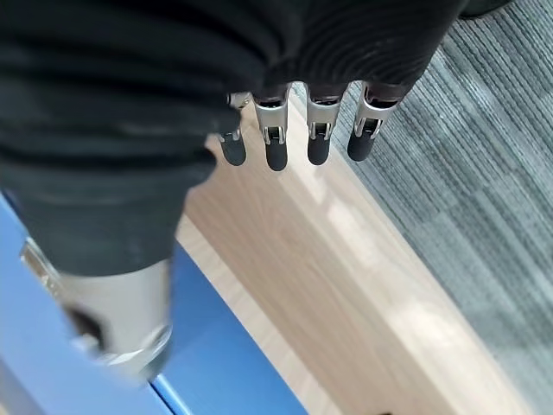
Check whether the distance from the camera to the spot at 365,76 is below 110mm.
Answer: yes
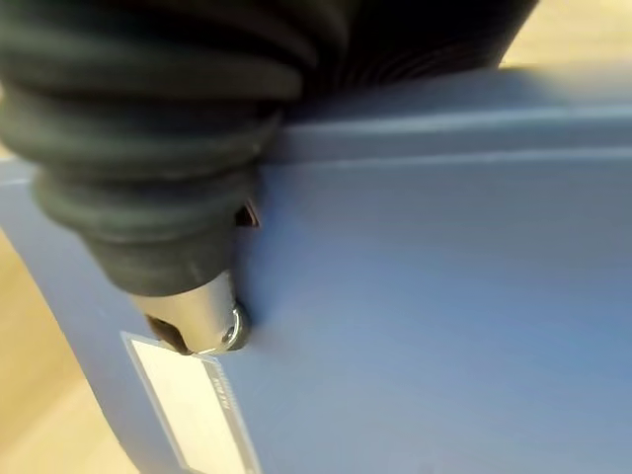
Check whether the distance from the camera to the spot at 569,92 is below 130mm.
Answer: yes
